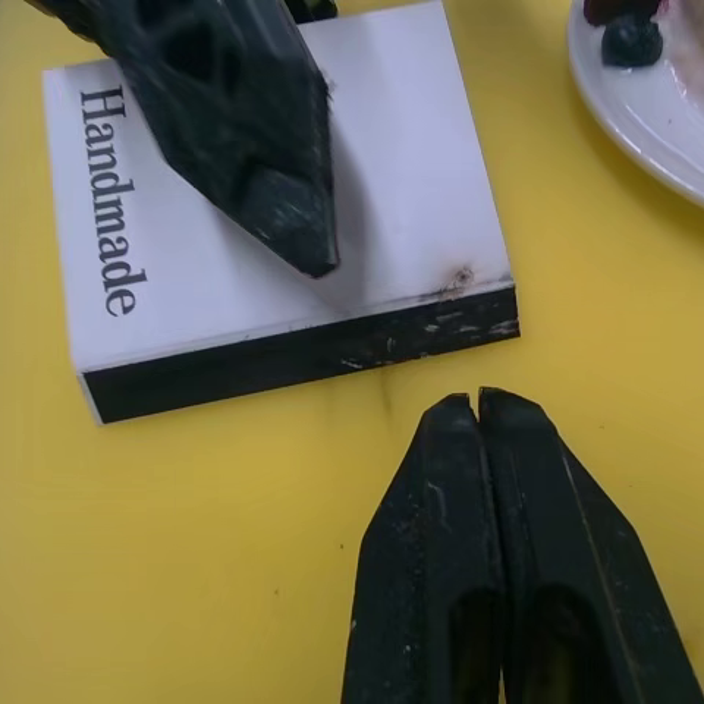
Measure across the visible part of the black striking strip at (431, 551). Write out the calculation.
Actual size ~ 1.6 cm
Opposite edges: (362, 545), (499, 558)
Size in the image = sqrt((499 - 362)**2 + (558 - 545)**2) = 138 px
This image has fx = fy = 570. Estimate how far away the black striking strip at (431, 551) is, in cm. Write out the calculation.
Distance = focal length * actual size / size in the image = 570 * 1.6 / 138 = 6.6 cm
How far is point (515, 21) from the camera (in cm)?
17.3
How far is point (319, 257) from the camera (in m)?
0.09
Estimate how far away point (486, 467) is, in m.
0.07
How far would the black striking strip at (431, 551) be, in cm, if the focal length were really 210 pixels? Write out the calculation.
Distance = focal length * actual size / size in the image = 210 * 1.6 / 138 = 2.4 cm
